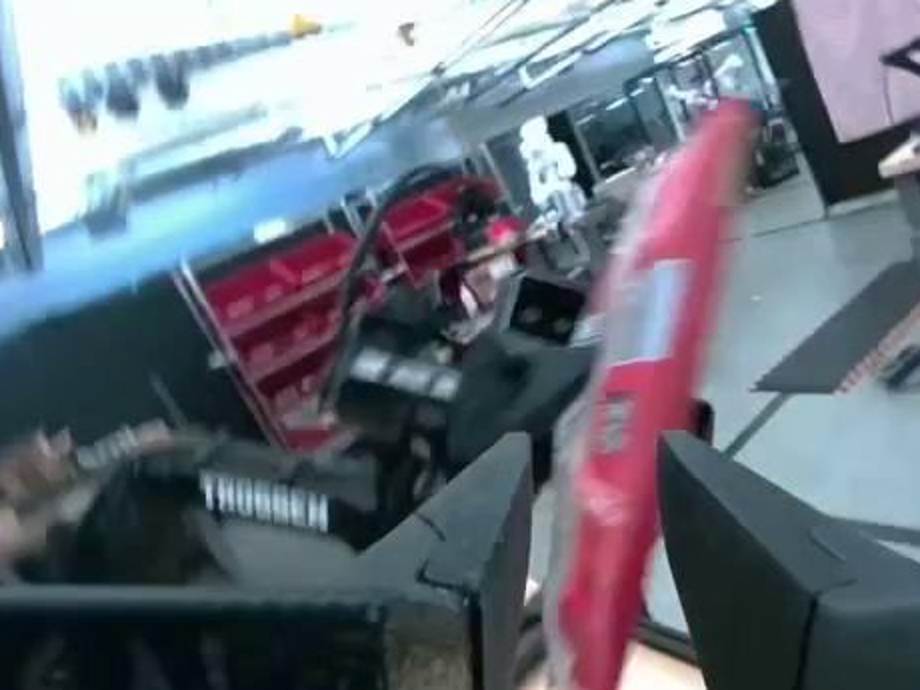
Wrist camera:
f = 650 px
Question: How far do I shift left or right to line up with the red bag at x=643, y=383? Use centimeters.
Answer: 1.9 to the right

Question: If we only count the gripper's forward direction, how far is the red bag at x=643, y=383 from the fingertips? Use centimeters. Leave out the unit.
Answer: 6.0

